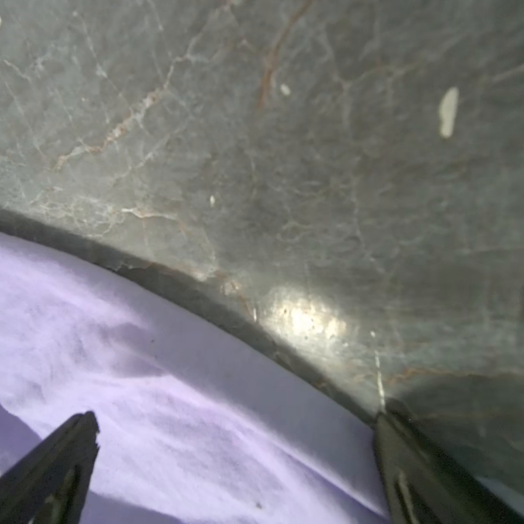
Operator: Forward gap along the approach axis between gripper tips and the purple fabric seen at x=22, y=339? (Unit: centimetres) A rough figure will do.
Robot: 6
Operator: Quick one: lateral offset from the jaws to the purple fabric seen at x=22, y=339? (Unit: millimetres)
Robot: left 114
